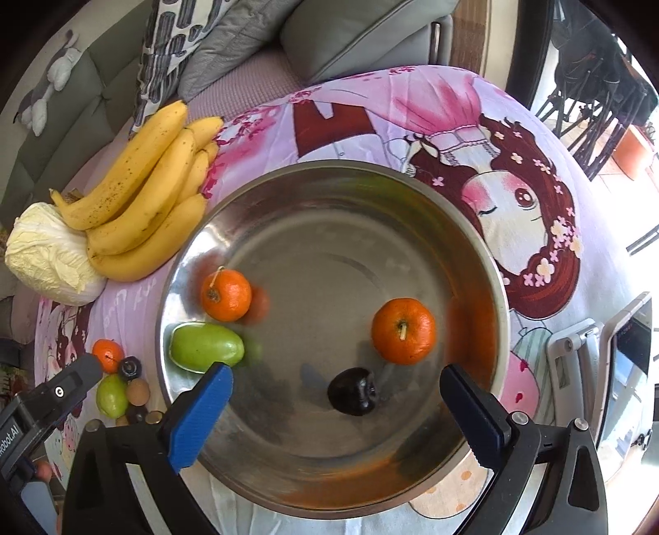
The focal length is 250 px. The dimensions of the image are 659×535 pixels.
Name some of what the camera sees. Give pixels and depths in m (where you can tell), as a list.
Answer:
- green fruit (205, 347): 0.143 m
- dark fruit (353, 391): 0.127 m
- stand (572, 374)
- steel bowl (473, 246): 0.124 m

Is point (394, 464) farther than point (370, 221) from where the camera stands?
No

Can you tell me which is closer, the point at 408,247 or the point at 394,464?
the point at 394,464

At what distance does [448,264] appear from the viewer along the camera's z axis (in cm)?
14.1

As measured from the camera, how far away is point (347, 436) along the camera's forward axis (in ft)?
0.456

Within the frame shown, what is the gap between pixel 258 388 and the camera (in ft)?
0.523

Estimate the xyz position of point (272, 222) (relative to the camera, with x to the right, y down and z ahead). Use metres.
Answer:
(-0.047, -0.052, 0.185)

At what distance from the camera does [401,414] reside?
0.136 m

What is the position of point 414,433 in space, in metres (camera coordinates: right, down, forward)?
(0.048, 0.086, 0.128)

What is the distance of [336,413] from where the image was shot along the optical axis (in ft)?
0.476

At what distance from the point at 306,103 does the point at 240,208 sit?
182mm

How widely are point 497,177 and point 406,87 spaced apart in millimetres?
165

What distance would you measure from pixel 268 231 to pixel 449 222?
12.9cm

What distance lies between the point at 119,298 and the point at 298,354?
230 mm

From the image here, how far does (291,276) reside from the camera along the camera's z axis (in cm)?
17.7

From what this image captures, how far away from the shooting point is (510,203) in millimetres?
151

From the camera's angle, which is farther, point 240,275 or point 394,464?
point 240,275

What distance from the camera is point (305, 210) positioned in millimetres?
181
